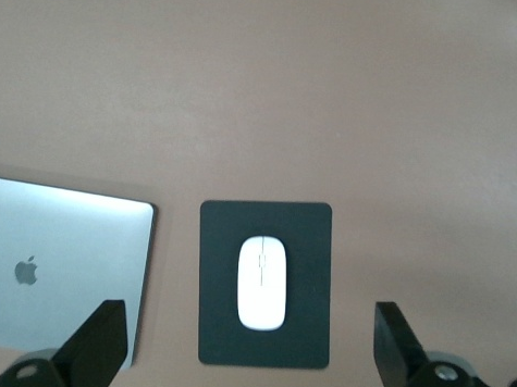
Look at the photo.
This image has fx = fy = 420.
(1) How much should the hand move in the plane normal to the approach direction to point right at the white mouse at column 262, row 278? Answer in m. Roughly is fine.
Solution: Shift 0.01 meters left and 0.10 meters down.
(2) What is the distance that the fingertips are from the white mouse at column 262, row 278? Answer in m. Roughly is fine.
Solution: 0.35 meters from the fingertips.
